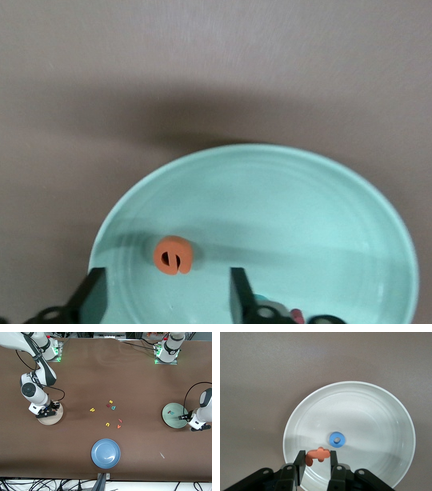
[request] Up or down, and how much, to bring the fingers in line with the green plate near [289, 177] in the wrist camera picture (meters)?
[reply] Up: 0.053 m.
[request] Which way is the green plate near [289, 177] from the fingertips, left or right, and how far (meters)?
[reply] Right: 0.070 m.
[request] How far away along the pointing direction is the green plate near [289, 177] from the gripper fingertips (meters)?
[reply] 0.022 m.
